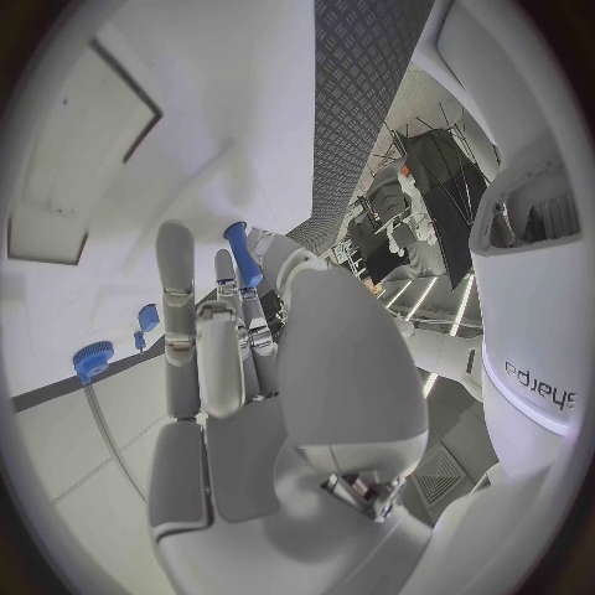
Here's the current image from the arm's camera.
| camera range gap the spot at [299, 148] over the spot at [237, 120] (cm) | 4.1 |
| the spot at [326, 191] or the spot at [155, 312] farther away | spot at [326, 191] |
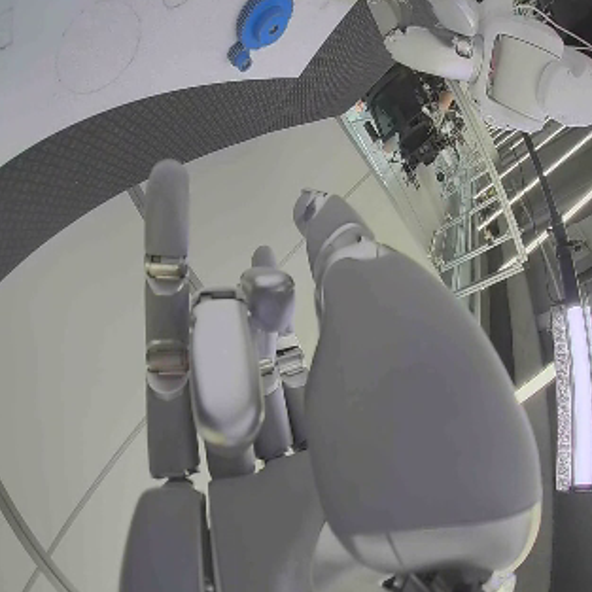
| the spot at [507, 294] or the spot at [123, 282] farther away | spot at [507, 294] |
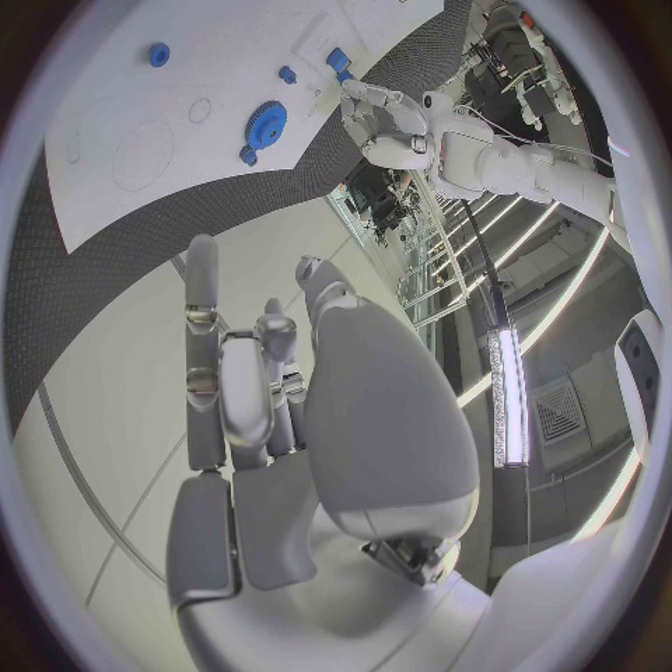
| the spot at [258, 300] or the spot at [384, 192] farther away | spot at [384, 192] |
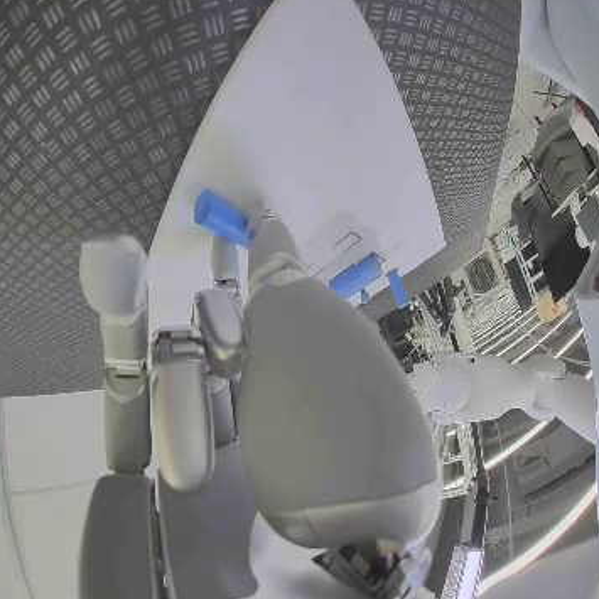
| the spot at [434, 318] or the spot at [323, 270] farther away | spot at [434, 318] |
